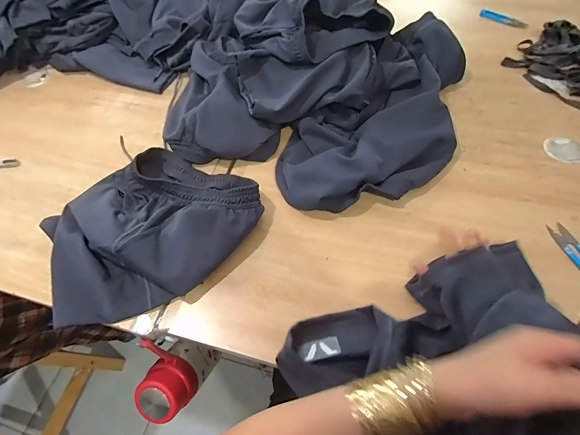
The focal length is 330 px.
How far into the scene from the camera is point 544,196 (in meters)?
0.58

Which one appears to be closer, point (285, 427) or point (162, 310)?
point (285, 427)

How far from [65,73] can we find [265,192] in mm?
656

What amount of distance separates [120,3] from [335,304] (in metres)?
0.90

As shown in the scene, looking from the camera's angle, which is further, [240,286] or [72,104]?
[72,104]

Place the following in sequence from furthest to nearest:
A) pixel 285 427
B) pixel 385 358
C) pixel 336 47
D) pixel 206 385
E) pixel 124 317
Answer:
pixel 206 385 > pixel 336 47 > pixel 124 317 > pixel 385 358 > pixel 285 427

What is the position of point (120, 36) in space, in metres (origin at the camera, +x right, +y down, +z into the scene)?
(-0.442, -0.471, 0.853)

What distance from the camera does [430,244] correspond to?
538 mm

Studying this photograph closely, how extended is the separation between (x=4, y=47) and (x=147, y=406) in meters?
0.89

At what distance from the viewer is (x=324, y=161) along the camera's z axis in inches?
22.22

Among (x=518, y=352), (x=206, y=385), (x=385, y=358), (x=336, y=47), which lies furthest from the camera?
(x=206, y=385)

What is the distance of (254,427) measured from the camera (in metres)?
0.30

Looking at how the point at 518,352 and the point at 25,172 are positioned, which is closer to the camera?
the point at 518,352

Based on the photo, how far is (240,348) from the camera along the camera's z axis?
1.538ft

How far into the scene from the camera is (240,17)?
2.369ft

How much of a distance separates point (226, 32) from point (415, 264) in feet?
2.12

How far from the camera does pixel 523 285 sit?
0.44 meters

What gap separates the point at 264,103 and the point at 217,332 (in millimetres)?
437

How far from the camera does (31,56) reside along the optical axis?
0.83 meters

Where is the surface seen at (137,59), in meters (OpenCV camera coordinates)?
(-0.387, -0.398, 0.830)

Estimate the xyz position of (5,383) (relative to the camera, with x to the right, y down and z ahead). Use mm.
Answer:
(-1038, 605, 1184)

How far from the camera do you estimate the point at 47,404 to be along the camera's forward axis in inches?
45.14

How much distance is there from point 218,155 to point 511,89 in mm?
643
